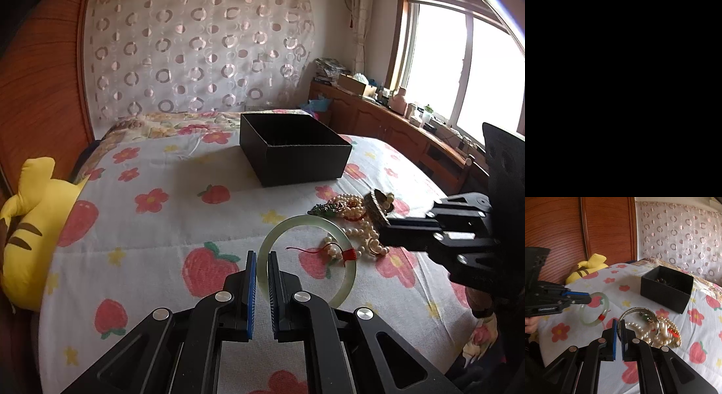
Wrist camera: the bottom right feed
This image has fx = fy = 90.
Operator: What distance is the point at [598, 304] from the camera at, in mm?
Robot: 235 millimetres
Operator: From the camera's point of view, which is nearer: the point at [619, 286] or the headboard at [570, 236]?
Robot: the point at [619, 286]
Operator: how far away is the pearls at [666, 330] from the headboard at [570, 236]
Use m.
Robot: 0.915 metres
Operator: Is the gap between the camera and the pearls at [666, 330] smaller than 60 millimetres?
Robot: no
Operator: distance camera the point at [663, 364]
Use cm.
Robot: 5.2 centimetres
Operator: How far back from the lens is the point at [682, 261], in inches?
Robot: 62.1 inches
